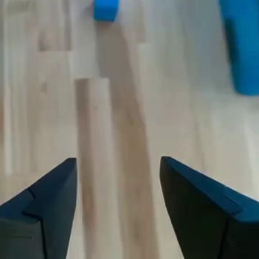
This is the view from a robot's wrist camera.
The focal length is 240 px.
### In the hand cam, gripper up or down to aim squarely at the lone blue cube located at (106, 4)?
up

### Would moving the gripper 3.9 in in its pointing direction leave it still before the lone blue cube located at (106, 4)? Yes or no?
yes

